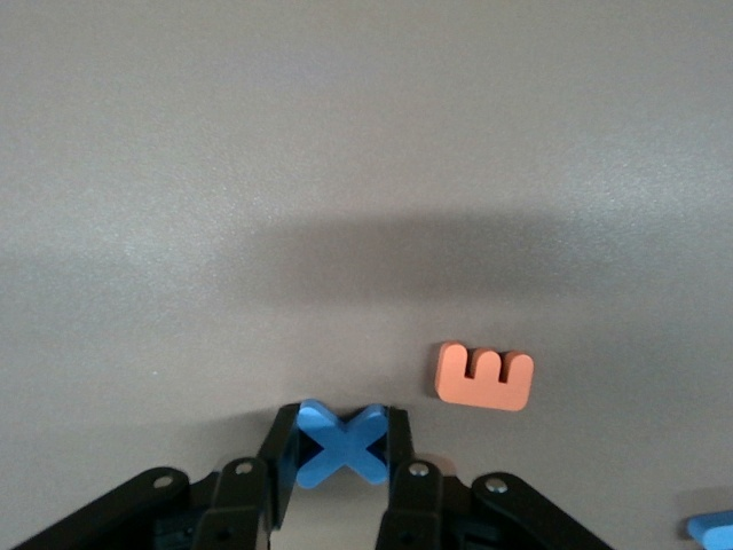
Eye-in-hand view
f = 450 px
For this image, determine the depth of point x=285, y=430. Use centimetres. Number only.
14.1
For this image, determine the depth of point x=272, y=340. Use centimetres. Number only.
15.6
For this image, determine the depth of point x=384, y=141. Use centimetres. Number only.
15.2
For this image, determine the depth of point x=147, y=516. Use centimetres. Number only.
9.9
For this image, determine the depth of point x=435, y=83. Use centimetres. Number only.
15.1
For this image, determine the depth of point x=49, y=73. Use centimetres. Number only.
14.6
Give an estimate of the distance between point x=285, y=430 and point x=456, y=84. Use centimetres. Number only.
12.9
